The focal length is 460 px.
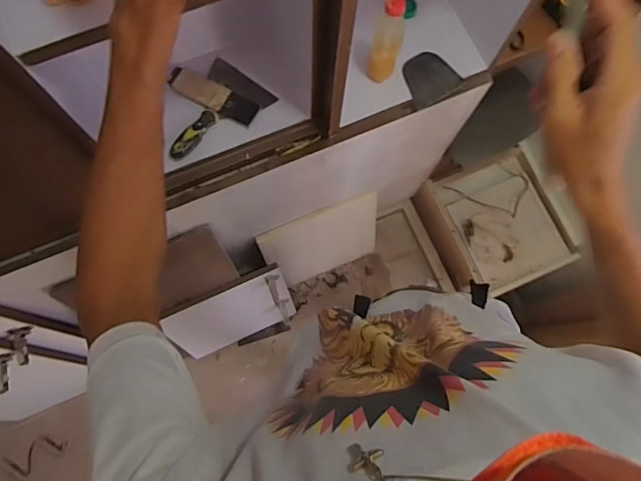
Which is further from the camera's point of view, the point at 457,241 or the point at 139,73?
the point at 457,241

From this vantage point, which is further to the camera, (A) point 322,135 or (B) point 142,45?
(A) point 322,135

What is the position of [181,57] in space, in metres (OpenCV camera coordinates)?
(-0.255, -0.338, 0.854)

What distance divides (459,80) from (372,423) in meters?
0.75

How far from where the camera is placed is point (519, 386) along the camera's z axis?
0.27 m

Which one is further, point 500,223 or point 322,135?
point 500,223

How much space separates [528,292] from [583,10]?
5.770 feet

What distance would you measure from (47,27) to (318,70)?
0.35 meters

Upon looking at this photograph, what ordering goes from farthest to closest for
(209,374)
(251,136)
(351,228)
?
(209,374), (351,228), (251,136)

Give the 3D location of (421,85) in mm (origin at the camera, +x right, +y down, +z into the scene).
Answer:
(187, -287, 859)

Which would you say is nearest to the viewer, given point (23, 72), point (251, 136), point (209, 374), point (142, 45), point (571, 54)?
point (571, 54)

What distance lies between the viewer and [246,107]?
2.761 ft

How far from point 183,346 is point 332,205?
2.177 feet

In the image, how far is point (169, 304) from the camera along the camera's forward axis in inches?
45.73

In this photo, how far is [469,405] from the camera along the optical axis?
0.26m

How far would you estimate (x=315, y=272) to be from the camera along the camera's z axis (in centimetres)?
146.2

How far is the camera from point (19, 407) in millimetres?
1542

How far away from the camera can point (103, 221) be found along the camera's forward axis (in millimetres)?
380

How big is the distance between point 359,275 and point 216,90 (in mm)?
888

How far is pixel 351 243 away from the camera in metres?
1.42

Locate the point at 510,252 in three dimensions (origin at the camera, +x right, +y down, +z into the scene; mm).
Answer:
(589, 36, 1440)

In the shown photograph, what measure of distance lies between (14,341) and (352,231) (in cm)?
86.6

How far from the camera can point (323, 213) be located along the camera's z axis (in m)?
1.24
